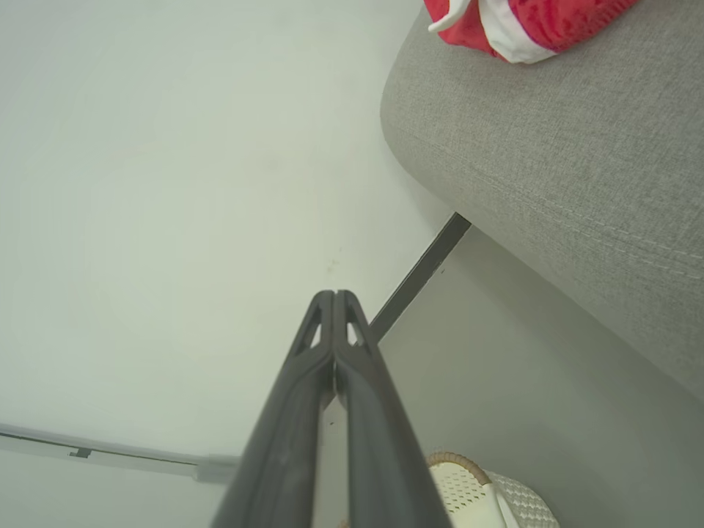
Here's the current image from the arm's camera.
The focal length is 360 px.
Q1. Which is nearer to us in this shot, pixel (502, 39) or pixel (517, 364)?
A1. pixel (502, 39)

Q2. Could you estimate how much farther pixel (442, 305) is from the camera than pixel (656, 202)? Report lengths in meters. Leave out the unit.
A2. 0.572

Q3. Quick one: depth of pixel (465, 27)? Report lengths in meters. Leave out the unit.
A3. 0.244

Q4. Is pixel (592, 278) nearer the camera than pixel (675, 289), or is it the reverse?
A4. pixel (675, 289)

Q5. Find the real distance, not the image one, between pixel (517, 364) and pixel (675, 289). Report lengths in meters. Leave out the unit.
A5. 0.436

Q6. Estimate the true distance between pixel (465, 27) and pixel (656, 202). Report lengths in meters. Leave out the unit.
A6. 0.164

